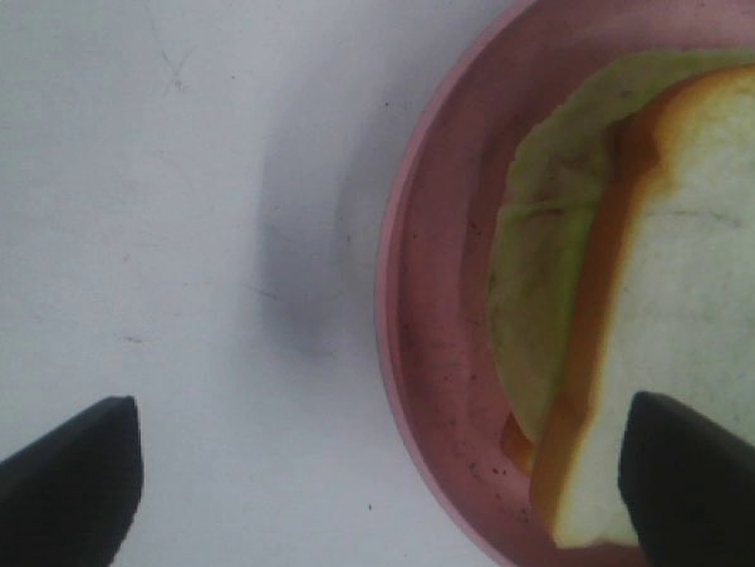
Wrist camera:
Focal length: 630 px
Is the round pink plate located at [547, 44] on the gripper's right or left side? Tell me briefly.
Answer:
From what I can see, right.
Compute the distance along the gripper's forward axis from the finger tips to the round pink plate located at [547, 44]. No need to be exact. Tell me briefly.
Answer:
10 centimeters or so.
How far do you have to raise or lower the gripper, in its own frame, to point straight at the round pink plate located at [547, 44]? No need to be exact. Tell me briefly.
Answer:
The round pink plate located at [547, 44] is 7 centimeters up.
